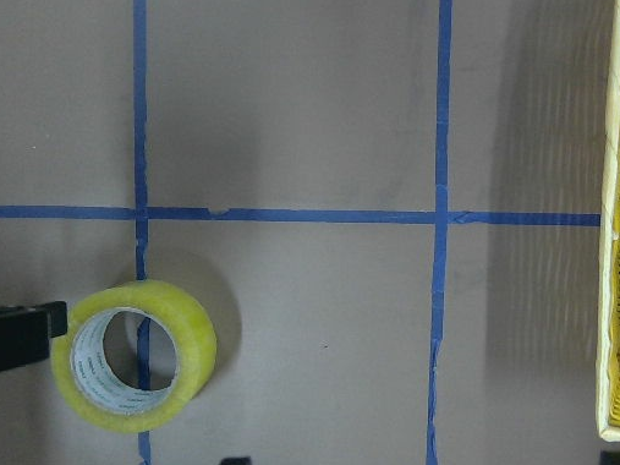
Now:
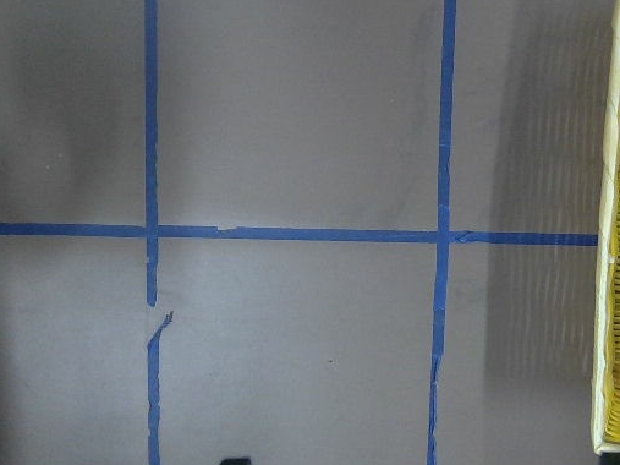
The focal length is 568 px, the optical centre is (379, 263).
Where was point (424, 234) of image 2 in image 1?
[422, 214]
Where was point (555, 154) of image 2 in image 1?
[556, 132]
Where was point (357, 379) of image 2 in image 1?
[354, 366]
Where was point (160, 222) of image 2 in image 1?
[150, 203]
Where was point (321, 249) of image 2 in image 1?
[315, 230]
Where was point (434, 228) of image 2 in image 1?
[432, 208]
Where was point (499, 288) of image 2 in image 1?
[499, 270]
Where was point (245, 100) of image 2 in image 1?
[236, 78]
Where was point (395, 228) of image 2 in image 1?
[392, 208]
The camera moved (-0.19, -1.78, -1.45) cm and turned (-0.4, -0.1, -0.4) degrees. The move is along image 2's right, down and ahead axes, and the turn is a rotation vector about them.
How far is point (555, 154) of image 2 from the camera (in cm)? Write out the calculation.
In image 1: (556, 132)
Lens distortion: small
Corrected for the turn = (556, 132) rotated by (0.4, 0.1, 0.4) degrees = (558, 129)
Shift in y = 129 - 154 = -25 px
Pixels from centre = 129 - 263 = -134 px
Depth = (focal length * move down - pixels from centre * move ahead) / shift = (568 * (-1.78) - (-134) * (-1.45)) / (-25) = (-1011.04 - 194.3) / (-25) = -1205.34 / (-25) = 48.2 cm
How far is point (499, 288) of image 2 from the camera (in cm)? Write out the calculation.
In image 1: (499, 270)
Lens distortion: small
Corrected for the turn = (499, 270) rotated by (0.4, 0.1, 0.4) degrees = (500, 267)
Shift in y = 267 - 288 = -21 px
Pixels from centre = 267 - 263 = 4 px
Depth = (focal length * move down - pixels from centre * move ahead) / shift = (568 * (-1.78) - 4 * (-1.45)) / (-21) = (-1011.04 - (-5.8)) / (-21) = -1005.24 / (-21) = 47.9 cm
